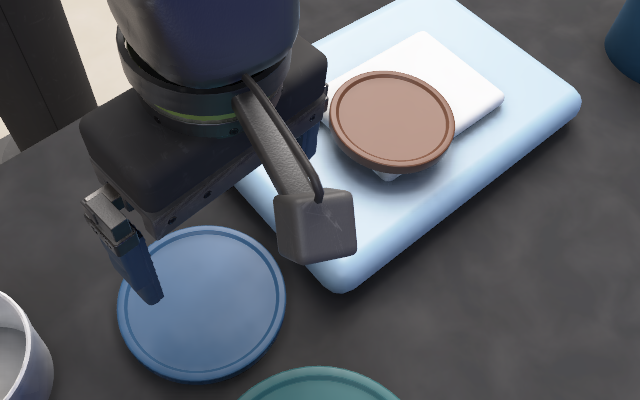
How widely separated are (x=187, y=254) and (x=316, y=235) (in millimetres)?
233

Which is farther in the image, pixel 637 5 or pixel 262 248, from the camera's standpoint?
pixel 637 5

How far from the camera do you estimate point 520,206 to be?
46.4cm

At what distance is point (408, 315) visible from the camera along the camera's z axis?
1.324 ft

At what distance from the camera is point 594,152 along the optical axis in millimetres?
503

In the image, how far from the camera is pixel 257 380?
0.37 m

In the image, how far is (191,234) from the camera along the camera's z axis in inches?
16.32

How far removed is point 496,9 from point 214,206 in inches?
14.81

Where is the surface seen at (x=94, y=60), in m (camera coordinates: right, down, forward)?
(-0.624, -0.386, 1.564)

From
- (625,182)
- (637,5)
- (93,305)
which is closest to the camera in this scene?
(93,305)

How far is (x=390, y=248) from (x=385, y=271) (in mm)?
29

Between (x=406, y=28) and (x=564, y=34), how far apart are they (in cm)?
18.9

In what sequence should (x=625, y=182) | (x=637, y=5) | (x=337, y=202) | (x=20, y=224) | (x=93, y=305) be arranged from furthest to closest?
(x=637, y=5), (x=625, y=182), (x=20, y=224), (x=93, y=305), (x=337, y=202)

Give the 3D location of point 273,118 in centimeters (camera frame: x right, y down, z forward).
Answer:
(-1.6, -2.8, 19.6)

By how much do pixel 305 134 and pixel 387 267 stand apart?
0.451 feet

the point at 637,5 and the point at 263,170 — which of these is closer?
the point at 263,170

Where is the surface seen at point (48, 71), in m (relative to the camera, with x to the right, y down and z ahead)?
(-0.450, -0.213, 0.937)

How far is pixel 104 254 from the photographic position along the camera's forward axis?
1.339 ft

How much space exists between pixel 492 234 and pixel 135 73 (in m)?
0.32

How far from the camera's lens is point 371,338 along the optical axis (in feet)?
1.29

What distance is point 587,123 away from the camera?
0.52m

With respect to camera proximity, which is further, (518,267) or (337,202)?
(518,267)

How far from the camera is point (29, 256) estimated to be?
15.84 inches
